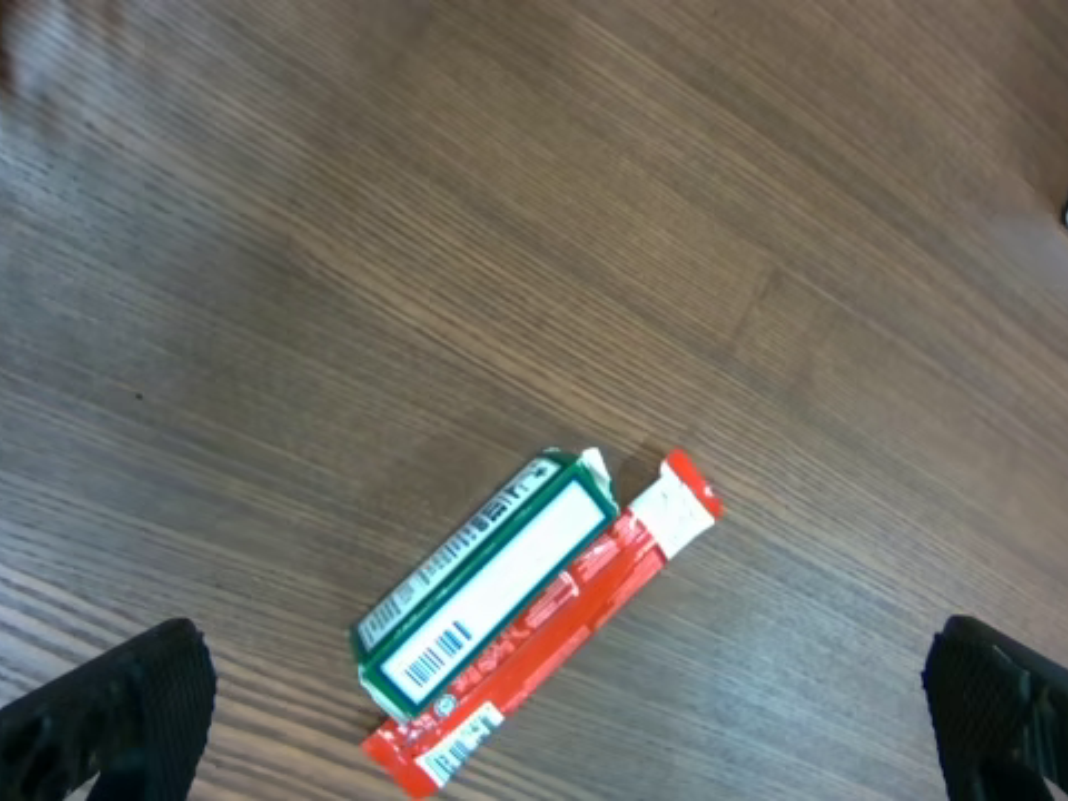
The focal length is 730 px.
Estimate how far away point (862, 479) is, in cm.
32.1
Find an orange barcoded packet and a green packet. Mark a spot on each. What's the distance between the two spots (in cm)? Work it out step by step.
Orange barcoded packet: at (421, 748), depth ≈ 24.6 cm
Green packet: at (426, 630), depth ≈ 21.9 cm
Offset across the image ≈ 5.0 cm
Depth offset = 24.6 − 21.9 = 2.7 cm
Total distance = √(offset across the image² + depth offset²) = √(5.0² + 2.7²) = 5.7 cm
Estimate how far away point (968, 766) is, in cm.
8.7
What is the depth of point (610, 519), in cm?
24.4
